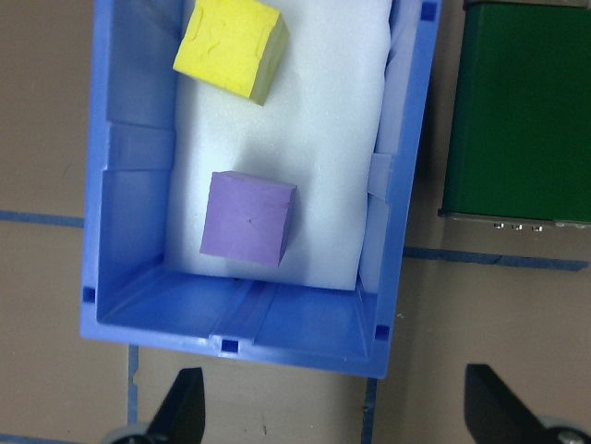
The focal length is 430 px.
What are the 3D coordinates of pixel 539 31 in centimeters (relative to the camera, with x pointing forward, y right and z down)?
(30.1, 17.0, -13.5)

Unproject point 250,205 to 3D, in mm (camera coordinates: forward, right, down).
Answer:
(311, -35, -12)

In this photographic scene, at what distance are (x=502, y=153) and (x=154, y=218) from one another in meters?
0.28

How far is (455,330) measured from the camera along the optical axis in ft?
1.33

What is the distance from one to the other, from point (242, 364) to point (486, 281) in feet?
0.82

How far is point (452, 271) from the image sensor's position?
39.9 centimetres

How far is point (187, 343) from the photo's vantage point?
0.961 ft

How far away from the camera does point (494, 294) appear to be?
1.311 ft

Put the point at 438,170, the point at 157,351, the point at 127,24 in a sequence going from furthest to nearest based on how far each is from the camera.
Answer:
the point at 157,351 → the point at 438,170 → the point at 127,24

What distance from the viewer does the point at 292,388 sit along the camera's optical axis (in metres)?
0.43

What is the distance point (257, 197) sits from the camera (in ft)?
1.02

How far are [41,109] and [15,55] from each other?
5.5cm

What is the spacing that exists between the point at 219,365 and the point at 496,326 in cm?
27.2

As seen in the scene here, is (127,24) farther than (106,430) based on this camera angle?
No

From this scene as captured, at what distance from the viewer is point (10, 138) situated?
0.41 metres

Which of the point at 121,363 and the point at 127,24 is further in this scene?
the point at 121,363

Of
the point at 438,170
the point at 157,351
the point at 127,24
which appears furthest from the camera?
the point at 157,351

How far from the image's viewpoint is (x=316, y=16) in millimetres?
348

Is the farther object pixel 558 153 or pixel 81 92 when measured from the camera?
pixel 81 92

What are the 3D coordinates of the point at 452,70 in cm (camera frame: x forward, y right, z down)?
(37.4, 13.4, -13.3)

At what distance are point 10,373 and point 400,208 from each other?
0.44m

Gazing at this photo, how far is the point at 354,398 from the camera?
42.4cm

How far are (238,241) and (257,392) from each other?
19.6 centimetres
